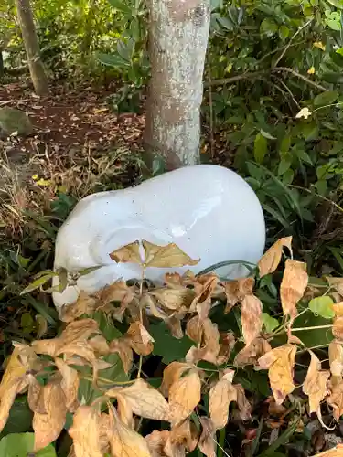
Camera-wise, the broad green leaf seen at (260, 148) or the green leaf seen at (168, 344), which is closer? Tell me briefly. Should be the green leaf.
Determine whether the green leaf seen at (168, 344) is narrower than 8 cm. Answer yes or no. Yes
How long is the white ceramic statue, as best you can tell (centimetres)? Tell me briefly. Estimated 40 cm.
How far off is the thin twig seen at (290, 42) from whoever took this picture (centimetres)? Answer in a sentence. The depth is 196 cm.
